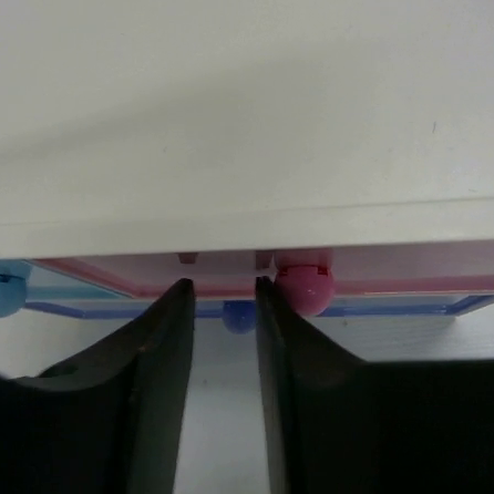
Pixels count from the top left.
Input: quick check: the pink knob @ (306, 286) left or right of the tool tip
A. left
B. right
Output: B
